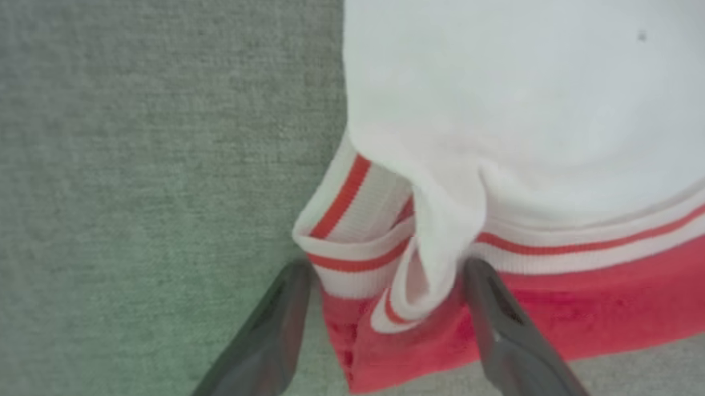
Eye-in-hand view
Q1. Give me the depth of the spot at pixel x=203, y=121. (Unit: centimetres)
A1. About 8.9 centimetres from the camera.

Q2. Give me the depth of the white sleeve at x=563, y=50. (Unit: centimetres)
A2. About 8.0 centimetres from the camera.

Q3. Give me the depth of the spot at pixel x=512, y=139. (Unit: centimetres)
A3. About 8.5 centimetres from the camera.

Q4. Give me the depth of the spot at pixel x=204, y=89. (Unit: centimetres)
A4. About 8.7 centimetres from the camera.

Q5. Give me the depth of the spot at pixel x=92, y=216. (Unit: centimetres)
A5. About 9.4 centimetres from the camera.

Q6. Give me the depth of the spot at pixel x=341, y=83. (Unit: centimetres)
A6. About 8.5 centimetres from the camera.

